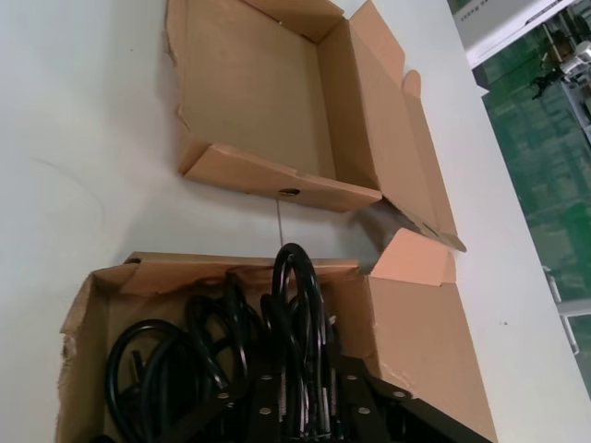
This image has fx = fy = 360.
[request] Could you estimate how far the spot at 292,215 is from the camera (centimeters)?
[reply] The camera is separated from the spot at 292,215 by 33.2 cm.
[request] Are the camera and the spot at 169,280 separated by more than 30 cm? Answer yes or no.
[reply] no
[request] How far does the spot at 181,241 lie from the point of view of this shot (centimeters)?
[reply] Measured from the camera, the spot at 181,241 is 26.4 cm away.
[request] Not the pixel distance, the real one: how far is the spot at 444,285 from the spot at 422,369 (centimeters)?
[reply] The 3D distance between the spot at 444,285 and the spot at 422,369 comes to 12.6 cm.
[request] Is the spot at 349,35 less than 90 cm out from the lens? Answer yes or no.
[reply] yes
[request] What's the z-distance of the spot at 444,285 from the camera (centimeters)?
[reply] In camera coordinates, the spot at 444,285 has a depth of 40.6 cm.
